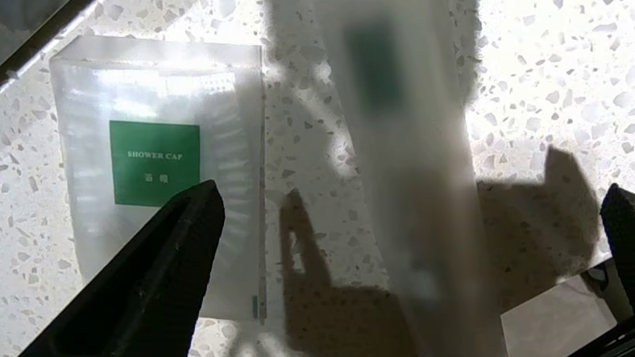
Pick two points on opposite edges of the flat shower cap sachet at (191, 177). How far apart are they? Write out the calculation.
True span ≈ 6.5 cm
Edges: (66, 179), (260, 177)
Span in pixels = √((260 - 66)² + (179 - 177)²) = 194 px
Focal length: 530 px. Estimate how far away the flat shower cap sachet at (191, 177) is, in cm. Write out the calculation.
Depth = focal length · true span / span in pixels = 530 · 6.5 / 194 = 17.8 cm
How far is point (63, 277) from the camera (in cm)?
20.3
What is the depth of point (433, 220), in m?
0.173
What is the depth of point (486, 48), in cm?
16.1
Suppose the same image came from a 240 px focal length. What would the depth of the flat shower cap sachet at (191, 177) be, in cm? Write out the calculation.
Depth = focal length · true span / span in pixels = 240 · 6.5 / 194 = 8.0 cm
